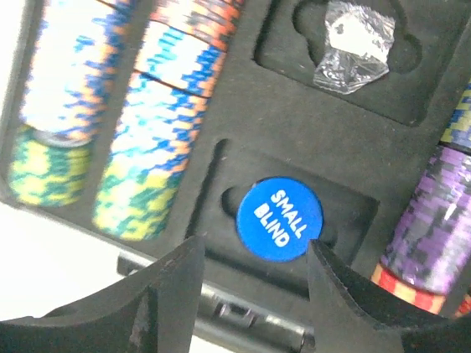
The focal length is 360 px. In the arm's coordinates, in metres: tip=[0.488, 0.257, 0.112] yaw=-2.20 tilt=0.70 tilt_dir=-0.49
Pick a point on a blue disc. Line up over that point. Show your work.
Blue disc: at (279, 217)
Spot straight below the gripper: (269, 213)
Offset right in the picture ≈ 0.005 m
Offset up in the picture ≈ -0.002 m
Picture right, in the arm's axes = (cos(yaw), sin(yaw)) = (cos(-2.20), sin(-2.20)) = (-0.589, -0.808)
Picture up, in the arm's axes = (-sin(yaw), cos(yaw)) = (0.808, -0.589)
Move = offset right * picture right + offset up * picture up = 0.005 * (-0.589, -0.808) + (-0.002) * (0.808, -0.589) = (-0.005, -0.003) m
New position = tip + move = (0.488, 0.257) + (-0.005, -0.003) = (0.483, 0.254) m
Length of the move = sqrt((-0.005)^2 + (-0.003)^2) = 0.006 m
Lined up already (within 0.02 m)? 0.006 < 0.02, so yes
